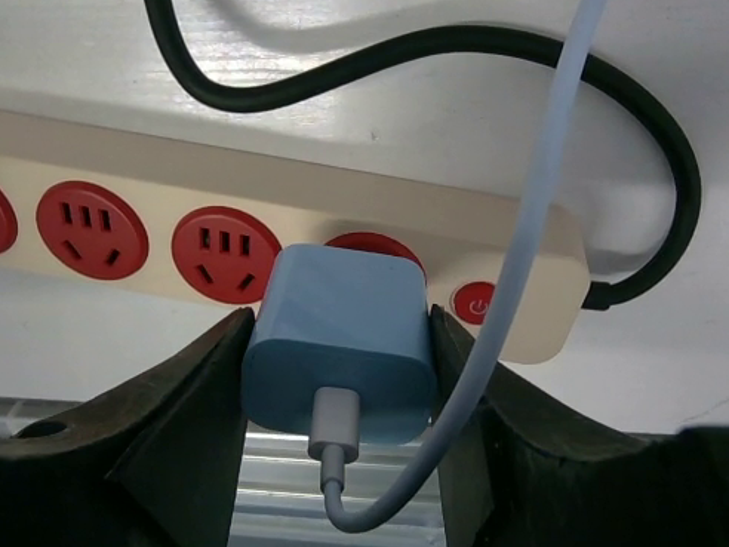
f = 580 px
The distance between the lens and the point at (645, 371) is 231 millimetres.
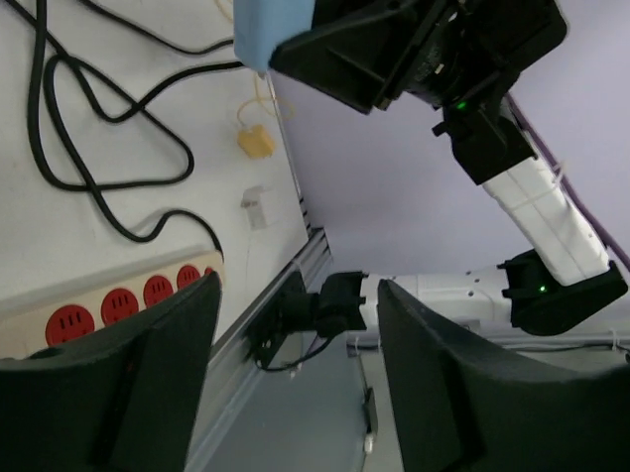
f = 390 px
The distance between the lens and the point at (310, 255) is 792 millimetres.
